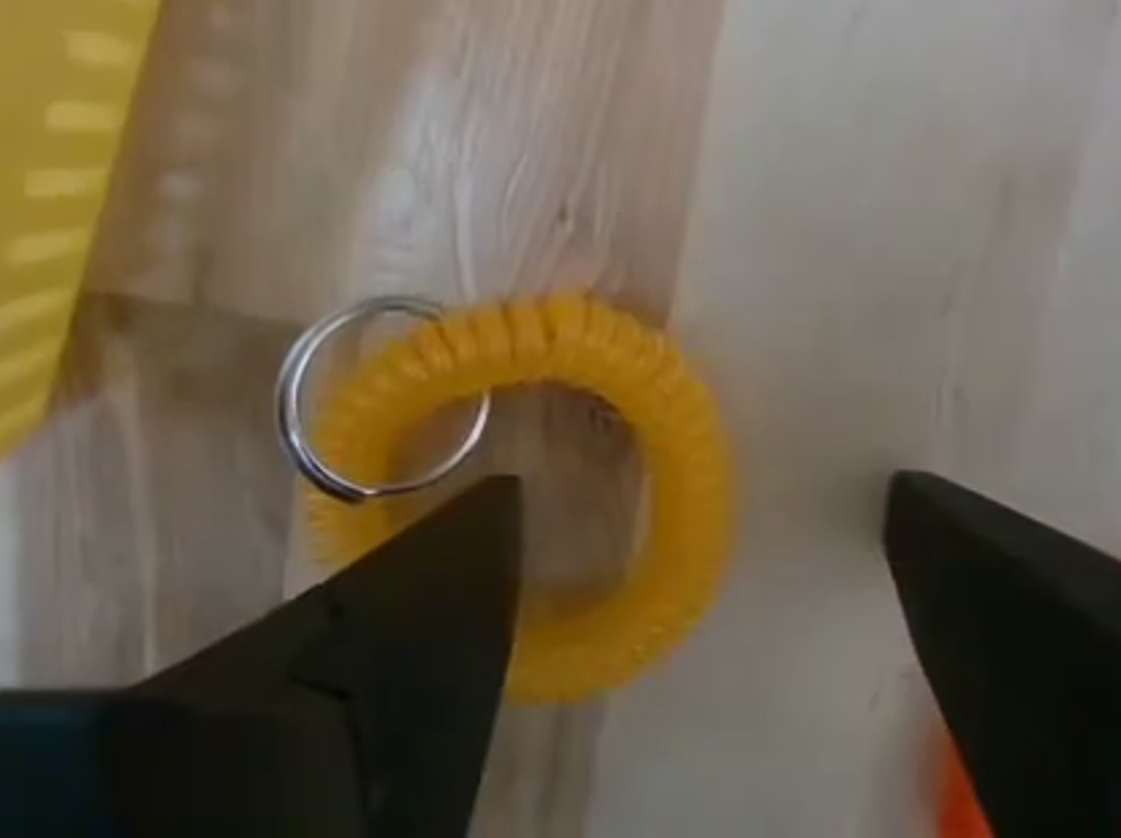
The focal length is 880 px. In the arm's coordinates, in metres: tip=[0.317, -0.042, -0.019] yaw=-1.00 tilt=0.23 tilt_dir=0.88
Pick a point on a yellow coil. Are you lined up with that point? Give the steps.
Yellow coil: at (568, 340)
Spot straight below the gripper: (719, 511)
Offset right in the picture ≈ -0.016 m
Offset up in the picture ≈ 0.022 m
Picture right, in the arm's axes = (cos(yaw), sin(yaw)) = (cos(-1.00), sin(-1.00)) = (0.540, -0.841)
Picture up, in the arm's axes = (-sin(yaw), cos(yaw)) = (0.841, 0.540)
Move = offset right * picture right + offset up * picture up = -0.016 * (0.540, -0.841) + 0.022 * (0.841, 0.540) = (0.010, 0.025) m
New position = tip + move = (0.317, -0.042) + (0.010, 0.025) = (0.327, -0.017) m
Distance to move = sqrt(0.010^2 + 0.025^2) = 0.027 m
Lined up (within 0.02 m)? 0.027 >= 0.02, so no
